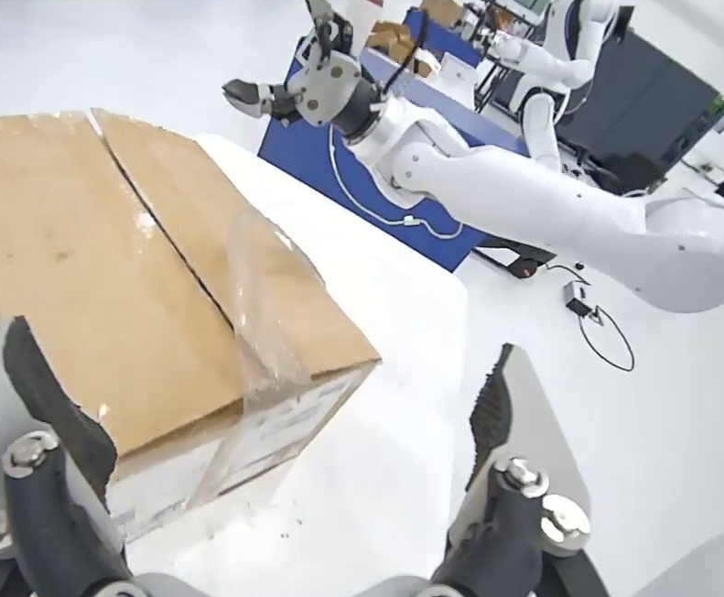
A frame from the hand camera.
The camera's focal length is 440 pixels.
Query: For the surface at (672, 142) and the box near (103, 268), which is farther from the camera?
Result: The surface at (672, 142).
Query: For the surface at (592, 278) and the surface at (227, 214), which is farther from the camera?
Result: The surface at (592, 278).
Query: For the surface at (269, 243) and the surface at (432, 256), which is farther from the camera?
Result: The surface at (432, 256).
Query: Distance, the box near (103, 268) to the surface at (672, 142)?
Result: 641.7 cm.
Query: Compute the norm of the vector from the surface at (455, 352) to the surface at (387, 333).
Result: 12.4 cm.
